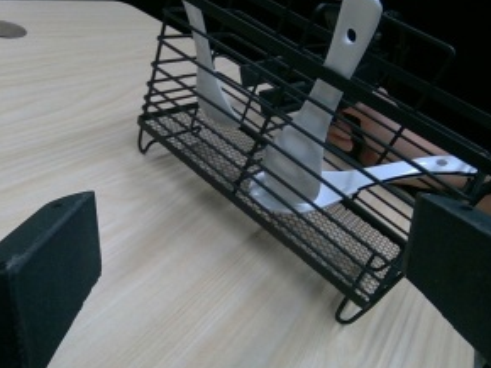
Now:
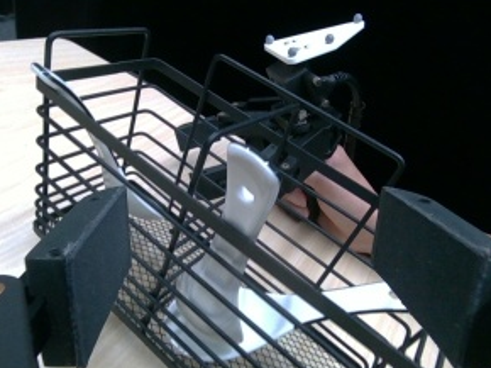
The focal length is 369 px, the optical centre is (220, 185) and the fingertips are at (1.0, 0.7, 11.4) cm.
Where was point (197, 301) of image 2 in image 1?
[291, 150]
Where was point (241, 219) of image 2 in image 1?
[341, 63]
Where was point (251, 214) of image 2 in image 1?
[352, 57]
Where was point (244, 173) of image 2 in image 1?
[354, 14]
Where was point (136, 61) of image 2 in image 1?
out of view
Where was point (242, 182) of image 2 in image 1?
[350, 23]
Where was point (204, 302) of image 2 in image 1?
[297, 149]
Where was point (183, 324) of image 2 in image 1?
[269, 186]
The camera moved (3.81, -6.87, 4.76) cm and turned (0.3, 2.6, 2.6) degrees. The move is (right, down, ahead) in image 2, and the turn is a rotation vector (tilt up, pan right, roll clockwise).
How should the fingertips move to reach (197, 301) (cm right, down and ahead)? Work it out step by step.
Same point in image 1: (291, 150)
Lens distortion: small
With the camera's turn undone = (291, 150) rotated by (-0.3, -2.6, -2.6) degrees = (272, 149)
Disparity in y = 149 - 301 = -152 px
Pixels from centre = 149 - 185 = -36 px
Depth = (focal length * move down - pixels from centre * move ahead) / disparity = (369 * (-6.87) - (-36) * 4.76) / (-152) = (-2535.03 - (-171.36)) / (-152) = -2363.67 / (-152) = 15.6 cm
Right of the camera = (x - centre x) * depth / focal length = (197 - 220) * 15.6 / 369 = -1.0 cm
Down from the camera = (y - centre y) * depth / focal length = (301 - 185) * 15.6 / 369 = 4.9 cm
Offset = (right, down, depth) - fingertips = (-1.0, 4.9, 15.6) - (1.0, 0.7, 11.4) = (-2.0, 4.2, 4.2) cm
Would the fingertips close on that exact spot? no
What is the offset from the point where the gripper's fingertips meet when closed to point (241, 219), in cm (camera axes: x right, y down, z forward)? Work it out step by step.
Same point in image 1: (341, 63)
Lens distortion: small
With the camera's turn undone = (341, 63) rotated by (-0.3, -2.6, -2.6) degrees = (317, 62)
Disparity in y = 62 - 219 = -157 px
Pixels from centre = 62 - 185 = -123 px
Depth = (focal length * move down - pixels from centre * move ahead) / disparity = (369 * (-6.87) - (-123) * 4.76) / (-157) = (-2535.03 - (-585.48)) / (-157) = -1949.55 / (-157) = 12.4 cm
Right of the camera = (x - centre x) * depth / focal length = (241 - 220) * 12.4 / 369 = 0.7 cm
Down from the camera = (y - centre y) * depth / focal length = (219 - 185) * 12.4 / 369 = 1.1 cm
Offset = (right, down, depth) - fingertips = (0.7, 1.1, 12.4) - (1.0, 0.7, 11.4) = (-0.3, 0.4, 1.0) cm
Would the fingertips close on that exact spot? maybe
